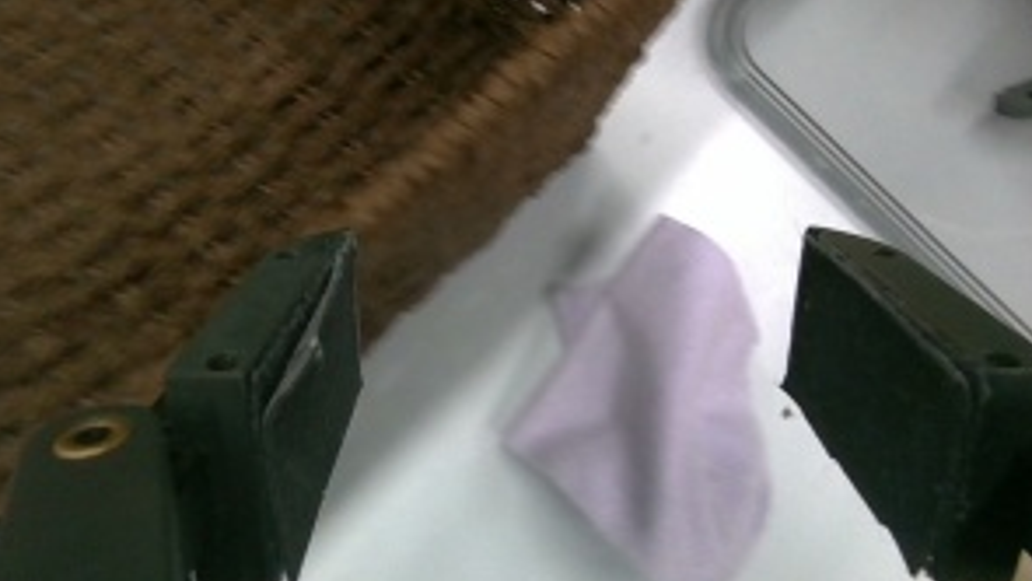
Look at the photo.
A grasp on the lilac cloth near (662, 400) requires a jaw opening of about 87 millimeters.
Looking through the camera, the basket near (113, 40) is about 239 millimeters away.
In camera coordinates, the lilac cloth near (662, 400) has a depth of 235 millimeters.
